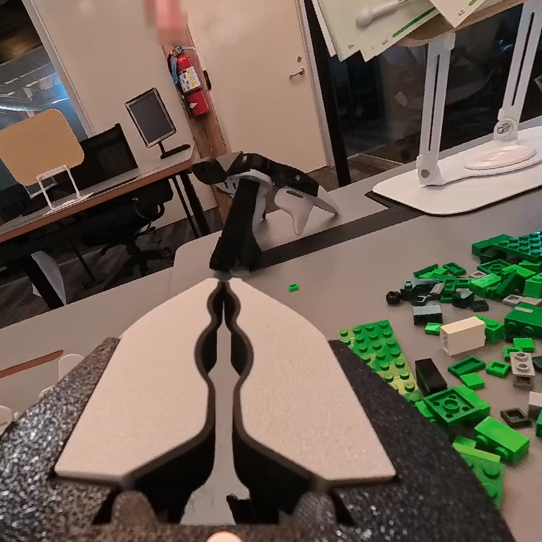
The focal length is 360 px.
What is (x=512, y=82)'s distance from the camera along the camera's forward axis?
47.8 centimetres

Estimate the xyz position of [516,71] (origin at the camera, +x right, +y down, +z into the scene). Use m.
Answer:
(0.267, -0.219, 0.473)

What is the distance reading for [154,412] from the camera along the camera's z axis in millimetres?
69

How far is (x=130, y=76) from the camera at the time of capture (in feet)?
10.767

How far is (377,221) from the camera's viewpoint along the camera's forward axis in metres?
0.419

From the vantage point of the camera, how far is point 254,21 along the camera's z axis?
3379 millimetres

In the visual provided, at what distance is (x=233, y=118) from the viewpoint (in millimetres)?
3611

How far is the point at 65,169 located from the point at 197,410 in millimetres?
1812

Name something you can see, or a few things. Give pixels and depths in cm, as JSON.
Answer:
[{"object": "white stand", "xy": [477, 167], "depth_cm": 44.0}, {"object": "bright green wedge plate", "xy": [378, 350], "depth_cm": 22.0}, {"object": "red fire extinguisher", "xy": [192, 84], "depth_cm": 211.7}, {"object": "bench", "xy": [325, 264], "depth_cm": 36.0}, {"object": "white brick", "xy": [463, 335], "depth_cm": 21.1}]

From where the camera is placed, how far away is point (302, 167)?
3948 mm

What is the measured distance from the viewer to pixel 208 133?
7.632 feet

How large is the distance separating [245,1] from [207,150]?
1789 mm

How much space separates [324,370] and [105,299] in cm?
51.1

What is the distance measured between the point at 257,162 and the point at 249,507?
31.9 centimetres

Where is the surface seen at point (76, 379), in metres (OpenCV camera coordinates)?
(-0.045, 0.025, 0.075)
